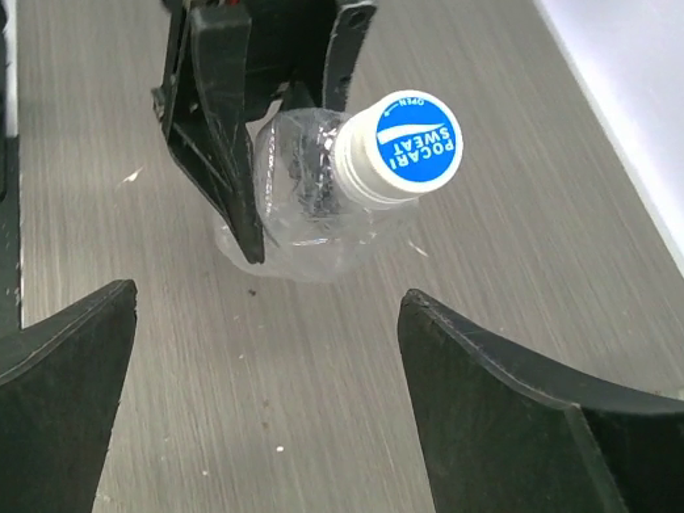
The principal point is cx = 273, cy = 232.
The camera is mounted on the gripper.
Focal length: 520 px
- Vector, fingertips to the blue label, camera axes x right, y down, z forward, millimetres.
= (42, -45, -7)
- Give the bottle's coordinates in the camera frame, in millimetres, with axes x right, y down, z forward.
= (21, -17, 159)
